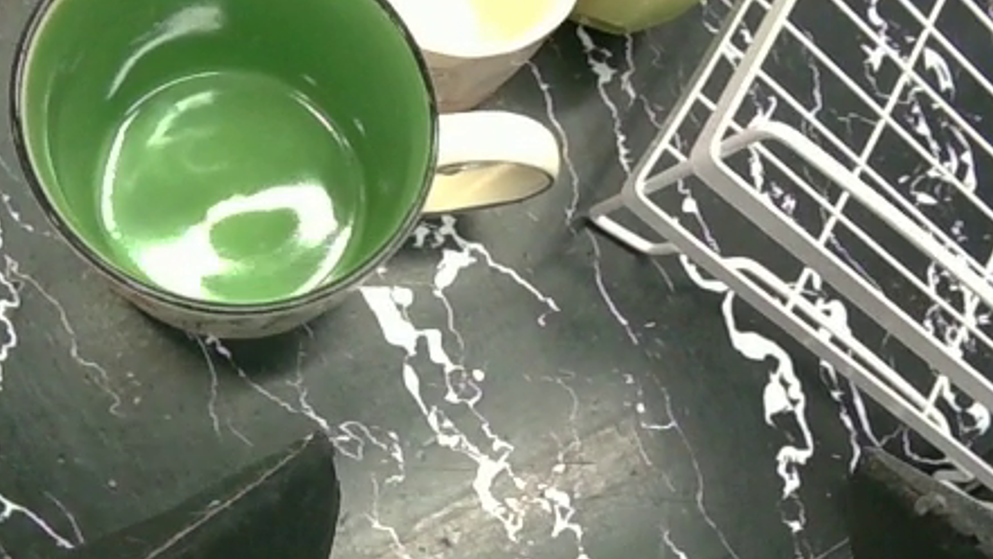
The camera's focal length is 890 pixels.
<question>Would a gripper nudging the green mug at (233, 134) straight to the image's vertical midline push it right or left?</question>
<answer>right</answer>
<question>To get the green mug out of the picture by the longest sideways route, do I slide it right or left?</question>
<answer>right</answer>
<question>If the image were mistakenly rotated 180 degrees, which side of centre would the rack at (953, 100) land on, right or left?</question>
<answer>left</answer>
